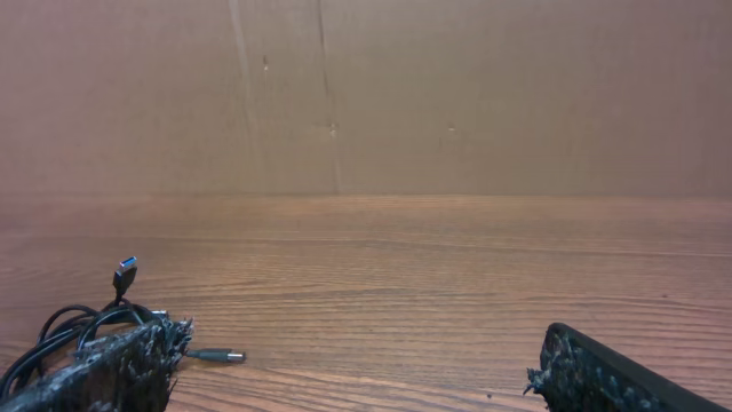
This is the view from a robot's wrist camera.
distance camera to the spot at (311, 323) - 14.5 inches
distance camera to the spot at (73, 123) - 27.6 inches
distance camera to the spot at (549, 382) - 3.6 inches
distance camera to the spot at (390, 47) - 21.6 inches
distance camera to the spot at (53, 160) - 29.3 inches
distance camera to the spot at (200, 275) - 18.2 inches
